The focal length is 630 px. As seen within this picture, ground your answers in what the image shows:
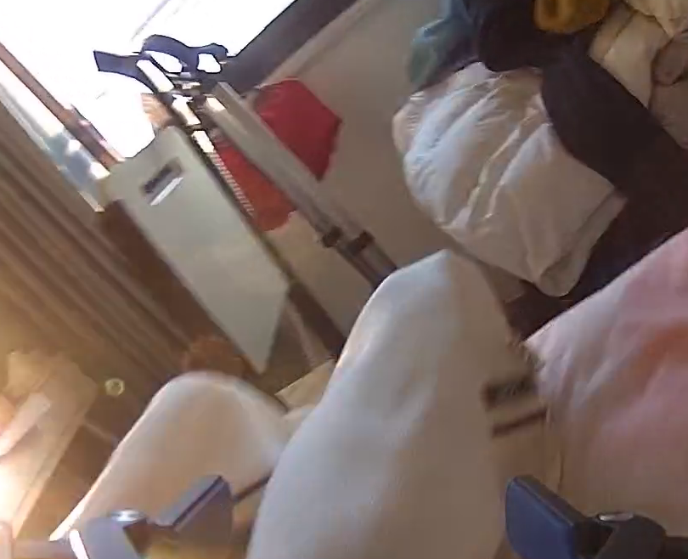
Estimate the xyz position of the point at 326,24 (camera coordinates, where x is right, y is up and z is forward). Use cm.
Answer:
(-4.5, 60.9, 142.1)

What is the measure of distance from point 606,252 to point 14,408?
158.2cm

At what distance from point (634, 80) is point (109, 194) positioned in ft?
2.282

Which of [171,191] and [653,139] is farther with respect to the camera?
[171,191]

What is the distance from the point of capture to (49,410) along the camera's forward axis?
1.531 meters

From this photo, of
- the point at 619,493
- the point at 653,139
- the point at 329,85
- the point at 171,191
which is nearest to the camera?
the point at 619,493

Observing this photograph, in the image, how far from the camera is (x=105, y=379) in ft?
5.966

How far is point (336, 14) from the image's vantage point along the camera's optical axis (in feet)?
4.634

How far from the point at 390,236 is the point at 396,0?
0.536 metres

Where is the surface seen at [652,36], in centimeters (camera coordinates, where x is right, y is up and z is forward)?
(41.6, 34.5, 75.2)

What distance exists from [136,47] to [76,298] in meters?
0.858

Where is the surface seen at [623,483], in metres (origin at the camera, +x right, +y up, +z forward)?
(0.129, -0.092, 0.261)

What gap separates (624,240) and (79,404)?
1.448 metres

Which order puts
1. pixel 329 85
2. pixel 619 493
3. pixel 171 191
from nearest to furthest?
pixel 619 493
pixel 171 191
pixel 329 85

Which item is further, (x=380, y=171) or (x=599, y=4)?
(x=380, y=171)

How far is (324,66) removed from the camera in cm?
140.5

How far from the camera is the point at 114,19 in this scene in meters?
1.557

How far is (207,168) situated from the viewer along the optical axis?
1027 mm

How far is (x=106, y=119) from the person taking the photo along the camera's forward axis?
1675 millimetres

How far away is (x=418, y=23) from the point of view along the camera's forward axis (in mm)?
1320

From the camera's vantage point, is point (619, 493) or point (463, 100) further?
point (463, 100)

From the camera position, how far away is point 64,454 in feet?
4.957

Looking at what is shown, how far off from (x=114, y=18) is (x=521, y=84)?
117.3 cm
